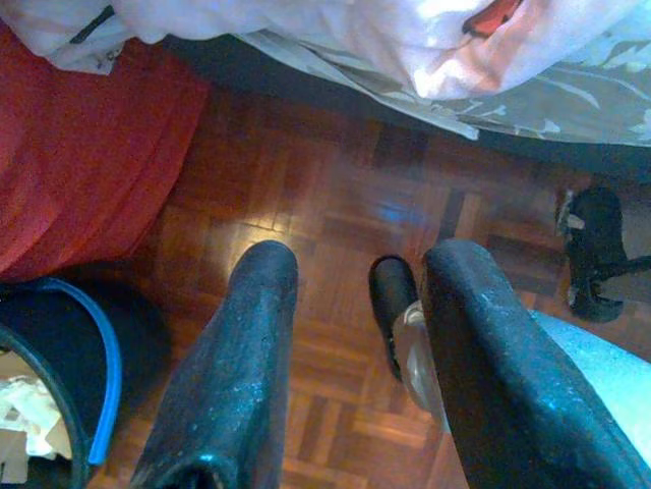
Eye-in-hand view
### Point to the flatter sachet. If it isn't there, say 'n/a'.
n/a

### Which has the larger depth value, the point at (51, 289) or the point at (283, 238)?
point at (283, 238)

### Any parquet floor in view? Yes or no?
yes

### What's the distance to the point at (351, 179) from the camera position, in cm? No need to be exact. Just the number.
66

